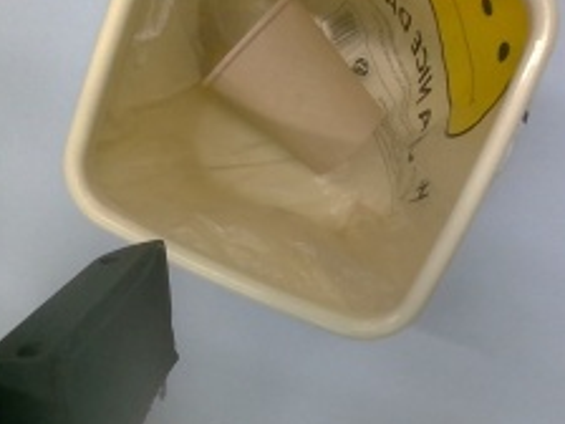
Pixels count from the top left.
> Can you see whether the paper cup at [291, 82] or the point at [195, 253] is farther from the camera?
The paper cup at [291, 82] sits farther back.
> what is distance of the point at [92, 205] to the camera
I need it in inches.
Roughly 9.1 in.
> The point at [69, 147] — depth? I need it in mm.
229 mm from the camera.
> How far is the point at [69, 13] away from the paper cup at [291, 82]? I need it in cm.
Estimated: 14.9 cm.
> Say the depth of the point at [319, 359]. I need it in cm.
It's roughly 36.9 cm from the lens.
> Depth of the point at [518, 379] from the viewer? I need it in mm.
Its depth is about 348 mm.
